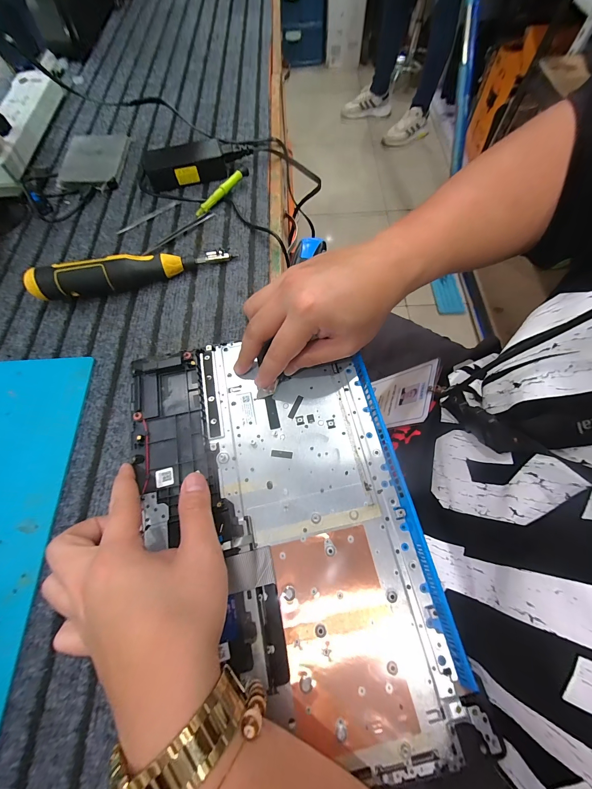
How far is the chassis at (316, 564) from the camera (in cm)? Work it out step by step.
Endpoints: (227, 342), (387, 788)
Actual span ≈ 40.8 cm
Span in the image = √((387 - 227)² + (788 - 342)²) = 474 px
Focal length ≈ 290 px
Distance = focal length · actual span / span in the image = 290 · 40.8 / 474 = 25.0 cm
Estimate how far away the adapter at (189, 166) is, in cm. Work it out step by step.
Endpoints: (142, 173), (223, 158)
Actual span ≈ 11.8 cm
Span in the image = √((223 - 142)² + (173 - 158)²) = 82 px
Distance = focal length · actual span / span in the image = 290 · 11.8 / 82 = 41.7 cm
